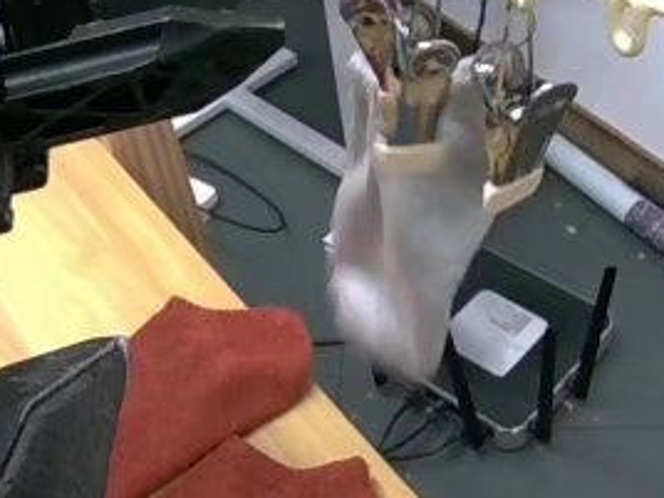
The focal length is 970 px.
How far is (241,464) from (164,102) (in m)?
0.226

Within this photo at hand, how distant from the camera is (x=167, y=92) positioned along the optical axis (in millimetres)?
240

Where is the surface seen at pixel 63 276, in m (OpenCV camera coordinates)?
(-0.148, 0.014, 0.540)

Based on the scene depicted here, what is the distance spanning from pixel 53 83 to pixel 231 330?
257 mm

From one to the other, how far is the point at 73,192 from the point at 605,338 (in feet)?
2.662

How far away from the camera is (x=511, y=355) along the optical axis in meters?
1.155

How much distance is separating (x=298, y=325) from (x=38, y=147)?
9.67 inches

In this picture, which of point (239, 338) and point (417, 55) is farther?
point (239, 338)

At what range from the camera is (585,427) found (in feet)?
3.710

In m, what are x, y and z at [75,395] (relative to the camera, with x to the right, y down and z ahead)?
(-0.023, 0.013, 0.088)

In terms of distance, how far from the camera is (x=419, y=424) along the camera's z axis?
1.162 m

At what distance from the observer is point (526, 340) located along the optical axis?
1179mm

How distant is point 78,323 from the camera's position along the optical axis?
513mm

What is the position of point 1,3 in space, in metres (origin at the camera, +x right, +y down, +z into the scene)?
(-0.087, -0.065, 0.256)

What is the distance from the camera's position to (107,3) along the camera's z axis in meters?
0.266

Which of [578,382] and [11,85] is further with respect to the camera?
[578,382]

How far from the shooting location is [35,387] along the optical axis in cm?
8.5

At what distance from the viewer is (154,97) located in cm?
24.0

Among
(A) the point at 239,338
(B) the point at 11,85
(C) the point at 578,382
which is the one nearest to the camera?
(B) the point at 11,85

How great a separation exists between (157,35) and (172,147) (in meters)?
0.401

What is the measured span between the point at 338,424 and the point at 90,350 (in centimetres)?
35.4

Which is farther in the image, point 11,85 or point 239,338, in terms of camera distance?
point 239,338

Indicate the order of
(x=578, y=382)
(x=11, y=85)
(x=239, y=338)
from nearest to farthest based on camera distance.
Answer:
(x=11, y=85), (x=239, y=338), (x=578, y=382)
